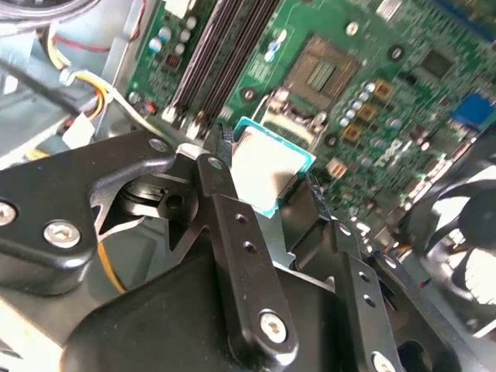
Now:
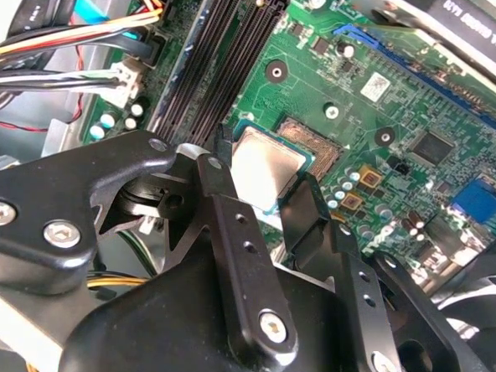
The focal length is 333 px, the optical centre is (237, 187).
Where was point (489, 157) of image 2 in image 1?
[485, 73]
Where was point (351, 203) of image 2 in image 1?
[366, 113]
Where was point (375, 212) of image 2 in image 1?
[386, 125]
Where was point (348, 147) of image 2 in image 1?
[364, 62]
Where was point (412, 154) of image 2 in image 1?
[419, 70]
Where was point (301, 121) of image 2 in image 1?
[325, 37]
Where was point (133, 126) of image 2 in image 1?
[187, 38]
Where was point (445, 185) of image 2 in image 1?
[446, 100]
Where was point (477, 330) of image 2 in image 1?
[472, 197]
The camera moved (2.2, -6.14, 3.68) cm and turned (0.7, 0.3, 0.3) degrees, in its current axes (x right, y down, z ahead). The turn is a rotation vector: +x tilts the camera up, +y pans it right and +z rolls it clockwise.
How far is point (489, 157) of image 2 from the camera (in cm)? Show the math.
Same point in image 1: (485, 73)
Lens distortion: small
Without the rotation = (485, 73) rotated by (-0.7, -0.3, -0.3) degrees = (481, 77)
Shift in y = 77 − 157 = -80 px
Pixels from centre = 77 − 187 = -110 px
Depth = (focal length × move down − pixels from centre × move ahead) ÷ shift = (333 × (-6.14) − (-110) × 3.68) ÷ (-80) = (-2044.62 − (-404.8)) ÷ (-80) = -1639.82 ÷ (-80) = 20.5 cm
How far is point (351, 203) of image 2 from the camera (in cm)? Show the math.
Same point in image 1: (366, 113)
Lens distortion: small
Without the rotation = (366, 113) rotated by (-0.7, -0.3, -0.3) degrees = (363, 117)
Shift in y = 117 − 203 = -86 px
Pixels from centre = 117 − 187 = -70 px
Depth = (focal length × move down − pixels from centre × move ahead) ÷ shift = (333 × (-6.14) − (-70) × 3.68) ÷ (-86) = (-2044.62 − (-257.6)) ÷ (-86) = -1787.02 ÷ (-86) = 20.8 cm
